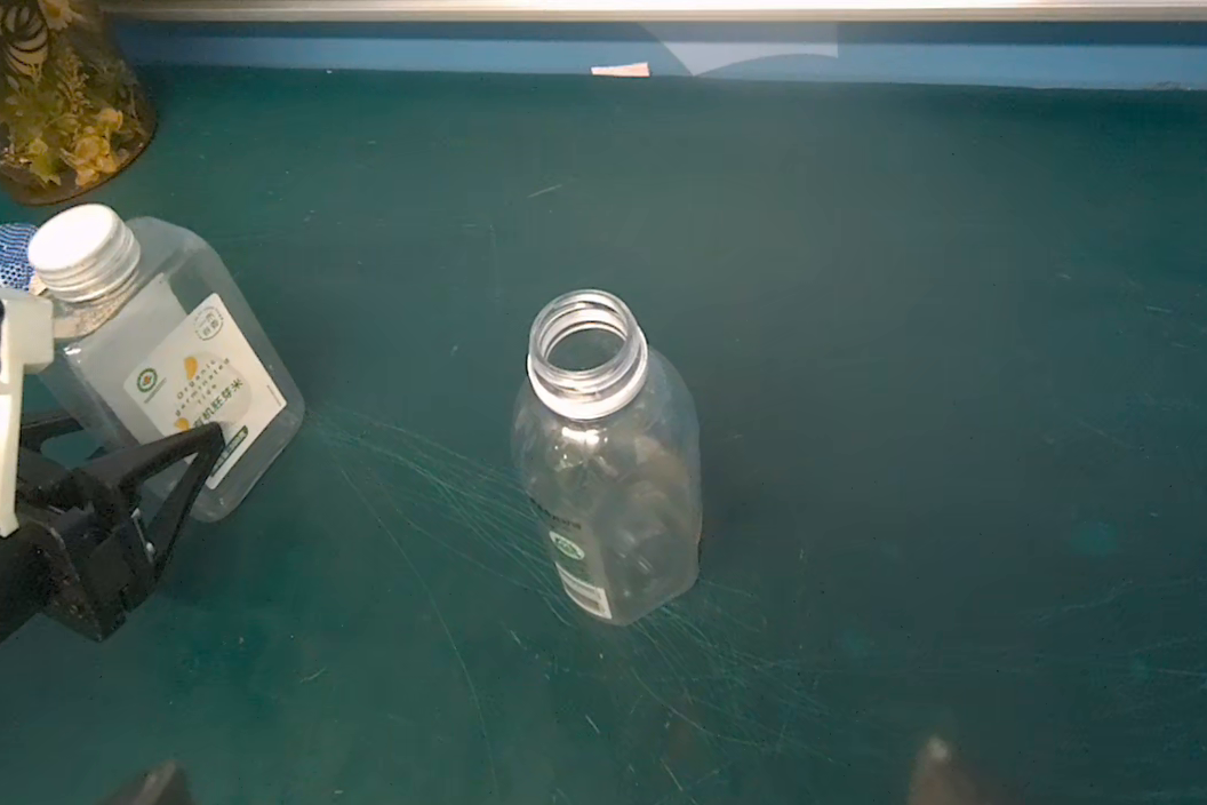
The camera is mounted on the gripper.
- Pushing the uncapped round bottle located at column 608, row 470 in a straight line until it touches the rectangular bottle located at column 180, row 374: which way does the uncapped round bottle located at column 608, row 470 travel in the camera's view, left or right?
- Left
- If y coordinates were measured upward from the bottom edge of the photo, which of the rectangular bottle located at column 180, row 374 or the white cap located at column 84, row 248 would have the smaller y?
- The rectangular bottle
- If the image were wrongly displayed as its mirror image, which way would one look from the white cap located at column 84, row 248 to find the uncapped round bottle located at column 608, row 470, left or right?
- Left
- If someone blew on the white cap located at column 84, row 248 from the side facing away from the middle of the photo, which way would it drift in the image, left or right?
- Right
